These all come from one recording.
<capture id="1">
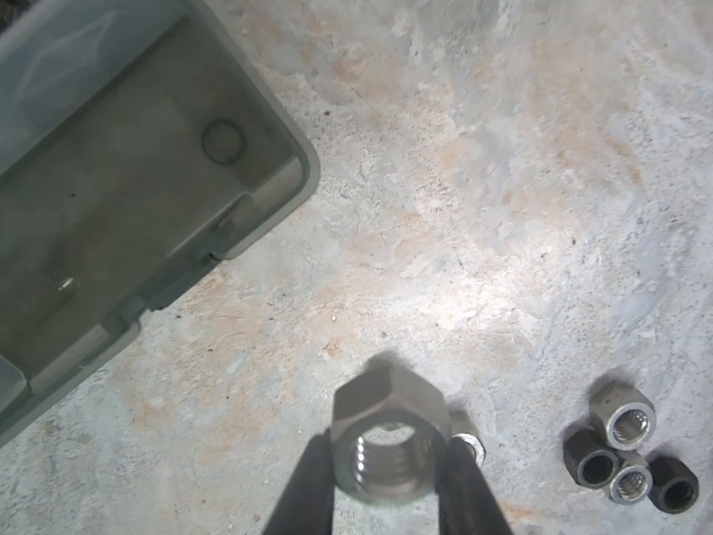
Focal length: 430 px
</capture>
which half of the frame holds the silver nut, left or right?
right
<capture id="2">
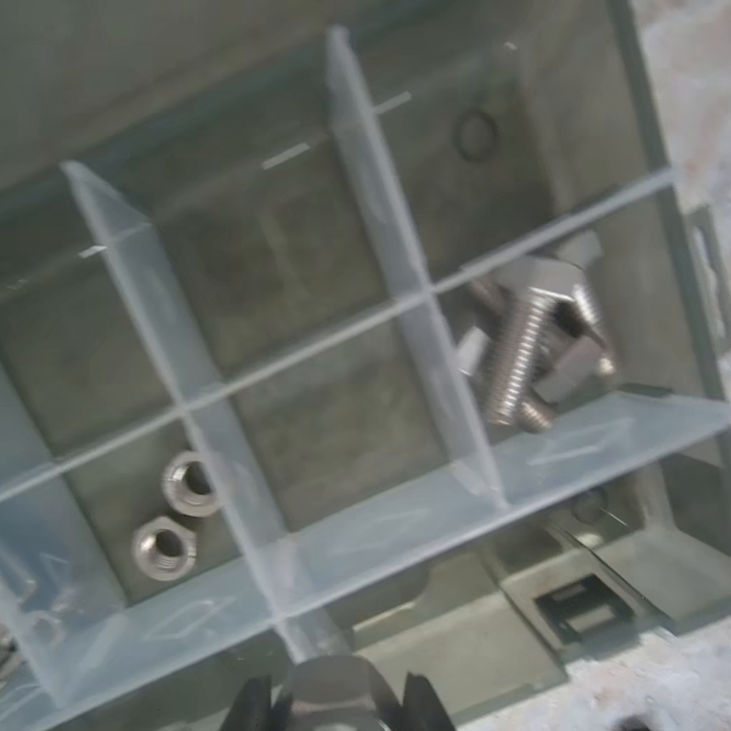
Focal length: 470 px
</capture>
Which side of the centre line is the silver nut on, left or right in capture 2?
left
